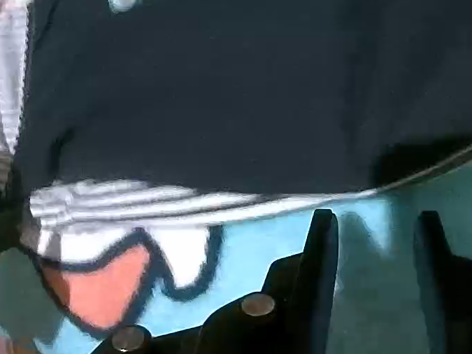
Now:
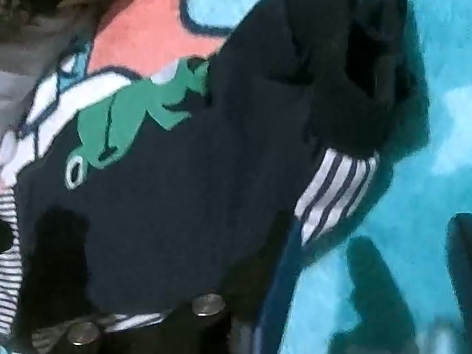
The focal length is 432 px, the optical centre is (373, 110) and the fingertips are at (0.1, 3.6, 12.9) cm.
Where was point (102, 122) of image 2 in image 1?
out of view
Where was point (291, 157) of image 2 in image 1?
out of view
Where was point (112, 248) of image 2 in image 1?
[172, 93]
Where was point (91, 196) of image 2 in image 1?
[147, 20]
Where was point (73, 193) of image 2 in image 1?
[118, 15]
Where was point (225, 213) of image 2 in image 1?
[401, 73]
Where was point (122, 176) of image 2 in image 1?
out of view
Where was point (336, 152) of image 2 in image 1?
out of view
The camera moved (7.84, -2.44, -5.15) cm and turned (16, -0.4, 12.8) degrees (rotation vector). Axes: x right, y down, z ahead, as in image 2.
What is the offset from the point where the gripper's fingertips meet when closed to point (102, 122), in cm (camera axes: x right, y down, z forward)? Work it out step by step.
Same point in image 1: out of view, so can't triangulate
Depth by eye ~ 25.3 cm
Right of the camera ~ -18.5 cm
Down from the camera ~ 0.9 cm
From the fingertips = (right, down, depth) - fingertips = (-18.5, 0.9, 25.3) - (0.1, 3.6, 12.9) = (-18.6, -2.7, 12.4) cm
Is that point where the fingertips would close? no
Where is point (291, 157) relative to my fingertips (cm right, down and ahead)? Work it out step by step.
Same point in image 1: out of view, so can't triangulate
Depth by eye ~ 15.4 cm
Right of the camera = (x - centre x) * depth / focal length = (291 - 373) * 15.4 / 432 = -2.9 cm
Down from the camera = (y - centre y) * depth / focal length = (157 - 110) * 15.4 / 432 = 1.7 cm
From the fingertips = (right, down, depth) - fingertips = (-2.9, 1.7, 15.4) - (0.1, 3.6, 12.9) = (-3.0, -1.9, 2.5) cm
Is that point where the fingertips would close? no
